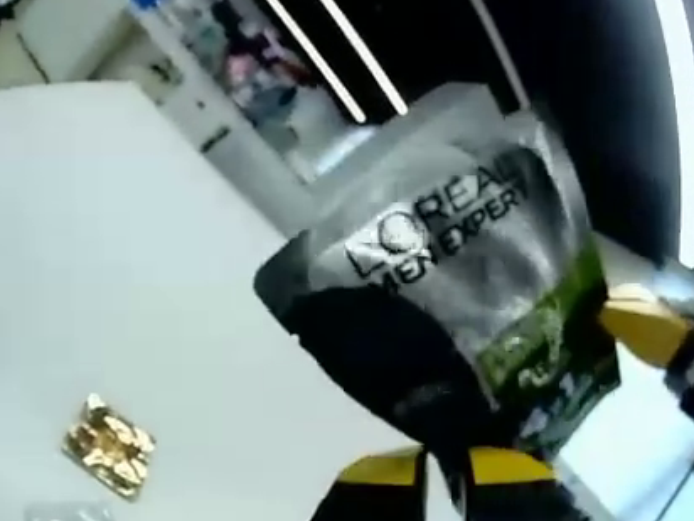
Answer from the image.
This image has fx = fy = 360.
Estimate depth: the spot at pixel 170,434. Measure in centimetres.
Maybe 24.4 centimetres.
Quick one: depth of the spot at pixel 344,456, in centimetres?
It's 42.8 centimetres away.
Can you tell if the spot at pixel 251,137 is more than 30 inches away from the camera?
yes
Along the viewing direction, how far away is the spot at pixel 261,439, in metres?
Estimated at 0.336 metres.
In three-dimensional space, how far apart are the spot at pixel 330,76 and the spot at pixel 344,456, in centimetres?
I'd say 487.5 centimetres.
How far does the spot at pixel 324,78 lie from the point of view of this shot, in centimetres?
Its depth is about 446.7 centimetres.
